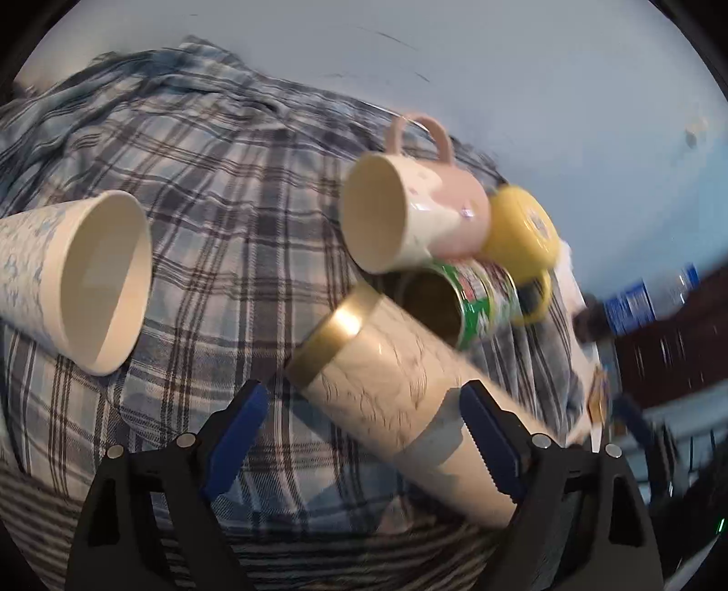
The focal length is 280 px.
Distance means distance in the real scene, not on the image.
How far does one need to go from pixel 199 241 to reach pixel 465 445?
0.655 ft

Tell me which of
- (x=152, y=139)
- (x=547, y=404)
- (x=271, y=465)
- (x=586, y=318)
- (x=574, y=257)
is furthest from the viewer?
(x=574, y=257)

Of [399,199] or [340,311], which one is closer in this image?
[340,311]

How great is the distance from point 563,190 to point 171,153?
0.751 m

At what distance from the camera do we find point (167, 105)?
0.185 metres

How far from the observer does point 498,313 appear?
0.574 feet

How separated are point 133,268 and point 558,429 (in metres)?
0.393

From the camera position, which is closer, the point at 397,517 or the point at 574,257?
the point at 397,517

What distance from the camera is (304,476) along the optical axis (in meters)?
0.142

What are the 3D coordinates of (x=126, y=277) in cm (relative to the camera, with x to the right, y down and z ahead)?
(-14.5, -1.8, 12.4)

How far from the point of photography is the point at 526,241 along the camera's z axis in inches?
7.39

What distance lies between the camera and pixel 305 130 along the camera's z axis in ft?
0.781

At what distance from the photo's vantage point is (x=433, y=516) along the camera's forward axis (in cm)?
15.8

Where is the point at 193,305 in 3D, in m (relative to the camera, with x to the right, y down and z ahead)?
(-0.104, 0.000, 0.148)

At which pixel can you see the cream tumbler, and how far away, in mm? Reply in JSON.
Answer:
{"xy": [401, 387], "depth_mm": 116}

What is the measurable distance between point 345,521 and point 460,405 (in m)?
0.107

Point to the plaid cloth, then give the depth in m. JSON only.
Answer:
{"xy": [237, 191], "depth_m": 0.188}

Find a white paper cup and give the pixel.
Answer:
(78,282)

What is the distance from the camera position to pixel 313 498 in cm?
13.6

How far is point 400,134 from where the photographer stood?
161mm
